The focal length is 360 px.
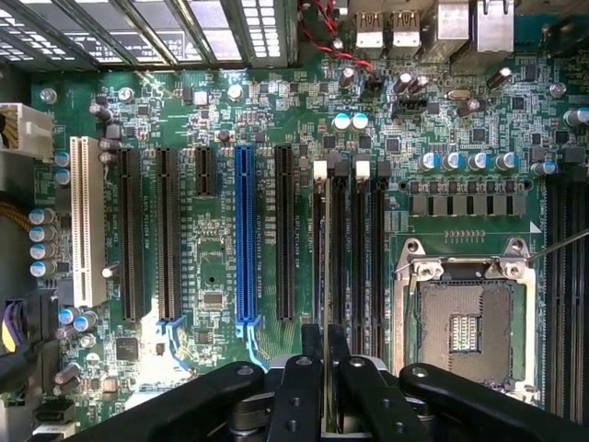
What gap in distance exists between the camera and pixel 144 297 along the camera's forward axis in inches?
7.71

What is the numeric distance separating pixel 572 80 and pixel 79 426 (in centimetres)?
32.7

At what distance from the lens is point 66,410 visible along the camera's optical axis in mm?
192

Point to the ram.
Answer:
[326, 267]

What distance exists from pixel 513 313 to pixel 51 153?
263 mm

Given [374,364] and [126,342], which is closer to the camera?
[374,364]

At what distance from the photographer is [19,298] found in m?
0.190

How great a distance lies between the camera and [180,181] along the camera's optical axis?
7.67 inches

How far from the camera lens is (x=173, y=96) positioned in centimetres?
19.3

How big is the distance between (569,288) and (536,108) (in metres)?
0.099

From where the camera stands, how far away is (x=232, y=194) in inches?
7.67

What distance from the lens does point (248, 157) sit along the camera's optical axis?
0.609ft

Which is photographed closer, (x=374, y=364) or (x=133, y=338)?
(x=374, y=364)

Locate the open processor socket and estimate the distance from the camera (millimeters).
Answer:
[468, 323], 193 millimeters

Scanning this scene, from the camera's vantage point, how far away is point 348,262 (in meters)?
0.193

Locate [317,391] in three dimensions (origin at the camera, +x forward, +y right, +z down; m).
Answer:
(0.089, 0.006, 0.041)

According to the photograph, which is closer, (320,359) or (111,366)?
(320,359)

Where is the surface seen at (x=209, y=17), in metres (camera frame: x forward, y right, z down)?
(0.144, -0.034, -0.084)

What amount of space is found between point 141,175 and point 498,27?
18.8 centimetres
